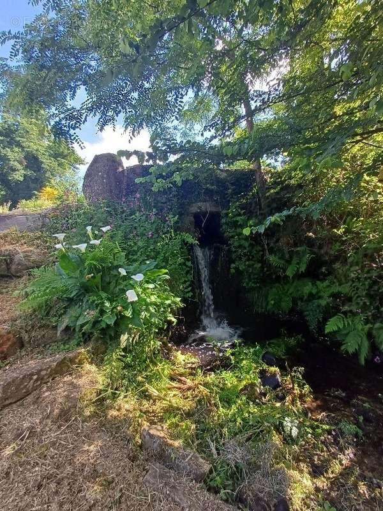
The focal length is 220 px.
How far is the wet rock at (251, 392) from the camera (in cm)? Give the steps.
Edges: (243, 386), (262, 400)
Real span: about 27.4 cm
Span in pixels = sqrt((262 - 243)^2 + (400 - 386)^2) = 24 px
Depth = focal length * real span / span in pixels = 220 * 27.4 / 24 = 251.2 cm
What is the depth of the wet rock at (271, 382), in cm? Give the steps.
Edges: (260, 381), (280, 381)
Real span: about 24.8 cm
Span in pixels = 280 - 260 = 20 px
Depth = focal length * real span / span in pixels = 220 * 24.8 / 20 = 272.8 cm
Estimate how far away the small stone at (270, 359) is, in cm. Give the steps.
Edges: (269, 351), (269, 366)
Real span: about 21.0 cm
Span in pixels = 366 - 351 = 15 px
Depth = focal length * real span / span in pixels = 220 * 21.0 / 15 = 308.0 cm
